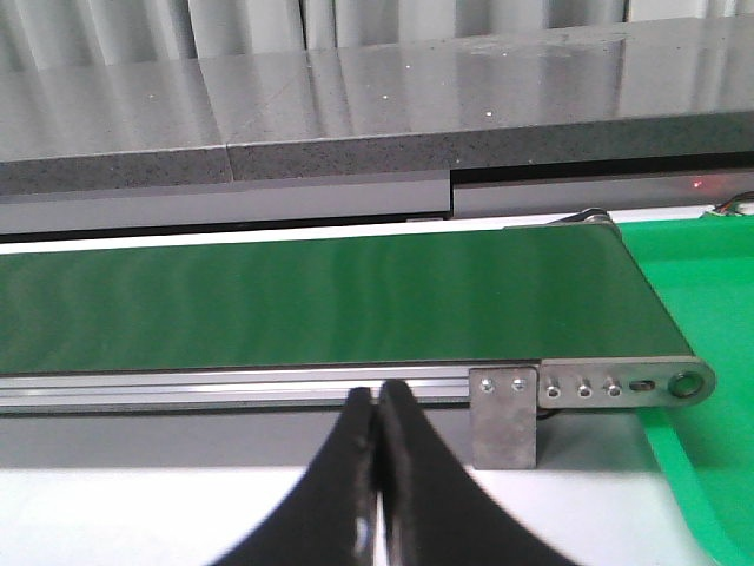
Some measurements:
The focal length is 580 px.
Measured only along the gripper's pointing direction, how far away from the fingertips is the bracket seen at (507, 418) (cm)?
15.0 cm
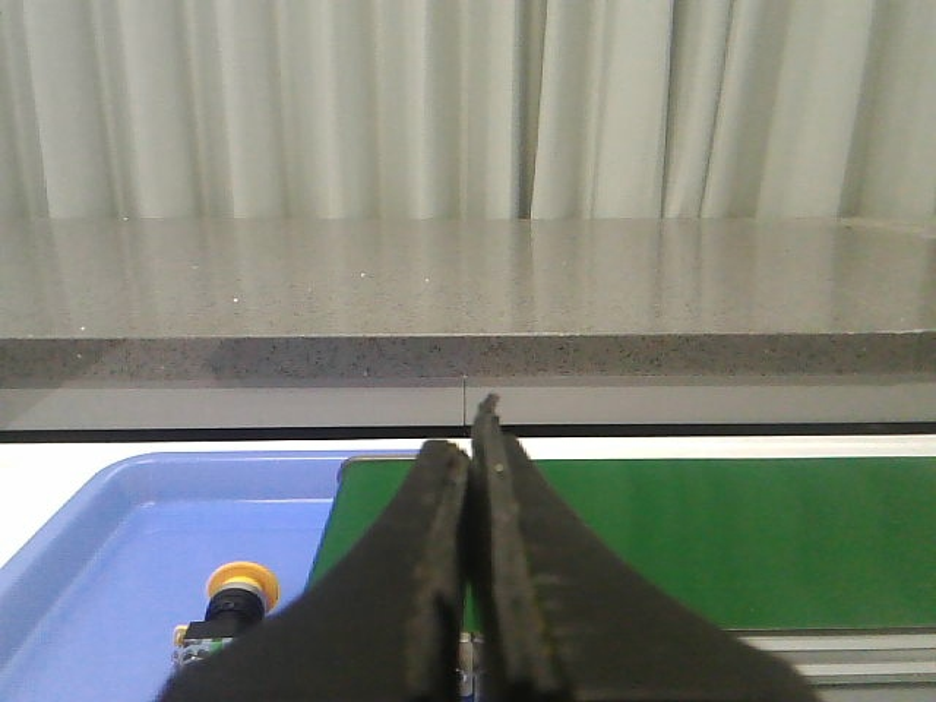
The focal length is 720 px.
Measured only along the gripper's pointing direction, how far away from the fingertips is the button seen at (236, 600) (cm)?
20.4 cm
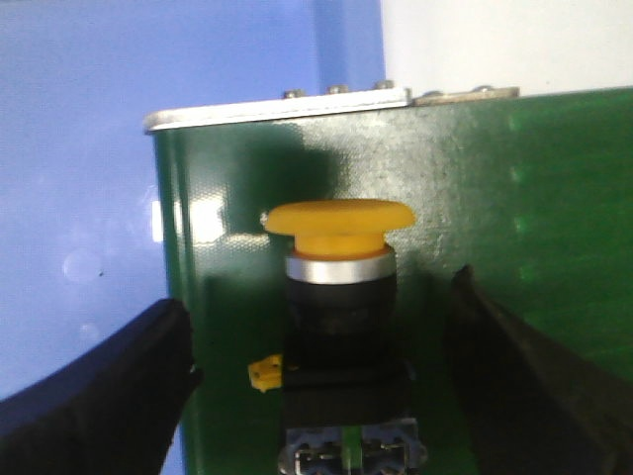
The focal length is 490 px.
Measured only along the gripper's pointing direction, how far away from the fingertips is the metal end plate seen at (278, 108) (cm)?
3.6 cm
